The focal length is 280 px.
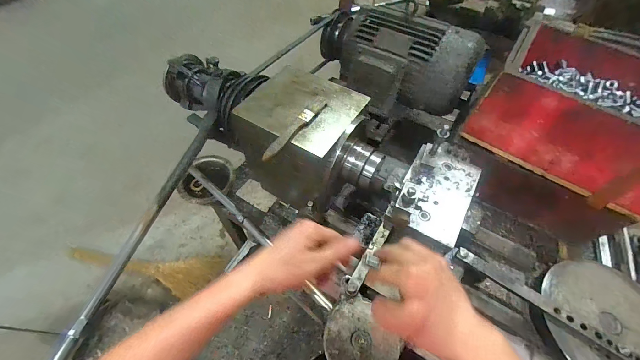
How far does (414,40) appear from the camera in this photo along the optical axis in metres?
0.63

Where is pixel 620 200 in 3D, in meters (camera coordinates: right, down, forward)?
(0.529, 0.037, 0.491)

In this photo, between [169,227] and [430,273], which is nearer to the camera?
[430,273]

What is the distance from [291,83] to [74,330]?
463mm

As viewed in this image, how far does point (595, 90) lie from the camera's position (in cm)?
54.2

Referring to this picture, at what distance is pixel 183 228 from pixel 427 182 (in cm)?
136.4

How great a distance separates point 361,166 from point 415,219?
124 mm

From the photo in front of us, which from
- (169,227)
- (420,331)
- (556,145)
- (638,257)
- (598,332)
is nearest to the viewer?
(420,331)

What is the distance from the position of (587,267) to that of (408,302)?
41.9cm

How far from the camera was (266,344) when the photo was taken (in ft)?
3.94

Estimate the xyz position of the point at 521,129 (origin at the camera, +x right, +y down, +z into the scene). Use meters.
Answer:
(0.364, -0.091, 0.504)

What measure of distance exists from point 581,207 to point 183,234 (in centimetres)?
156.6

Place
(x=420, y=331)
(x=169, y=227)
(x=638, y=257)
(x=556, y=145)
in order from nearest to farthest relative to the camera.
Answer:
(x=420, y=331) < (x=556, y=145) < (x=638, y=257) < (x=169, y=227)

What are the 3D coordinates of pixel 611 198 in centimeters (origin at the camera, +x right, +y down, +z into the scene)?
(51.7, 3.3, 49.6)

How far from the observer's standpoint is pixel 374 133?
71.6 centimetres

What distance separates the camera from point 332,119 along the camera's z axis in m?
0.44

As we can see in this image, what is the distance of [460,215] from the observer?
462 millimetres

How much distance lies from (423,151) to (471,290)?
0.25m

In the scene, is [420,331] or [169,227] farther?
[169,227]

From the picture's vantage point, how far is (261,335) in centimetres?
122.0

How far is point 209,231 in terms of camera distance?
4.756 ft

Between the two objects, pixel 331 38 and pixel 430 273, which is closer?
pixel 430 273

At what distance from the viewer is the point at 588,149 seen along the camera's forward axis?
468mm
